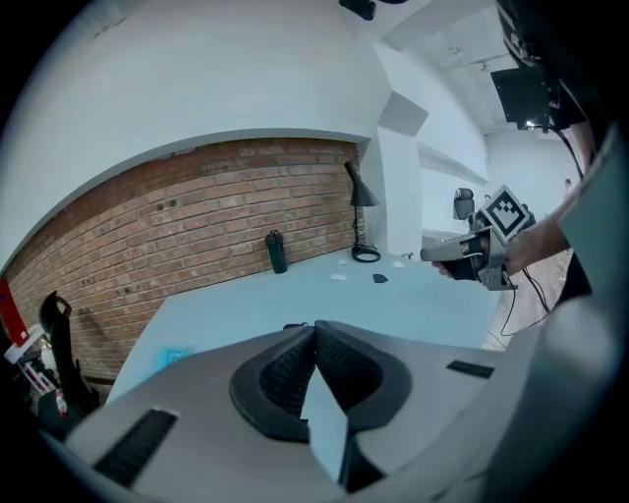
Is the point at (x=409, y=199) at less than 2000 millimeters from the camera? Reply YES or NO.
=> YES.
Please report the distance between the lens and the point at (x=360, y=132).
=> 669 millimeters.
farther from camera: the point at (x=270, y=179) than the point at (x=197, y=139)? Reply YES or NO.
=> YES.
How much distance separates the camera from the point at (x=358, y=250)?
=> 832 millimeters.
the depth at the point at (x=428, y=196)?
=> 1314 millimeters.
Give me the direct distance from the point at (x=197, y=139) to the point at (x=360, y=132).
=> 795 millimeters.
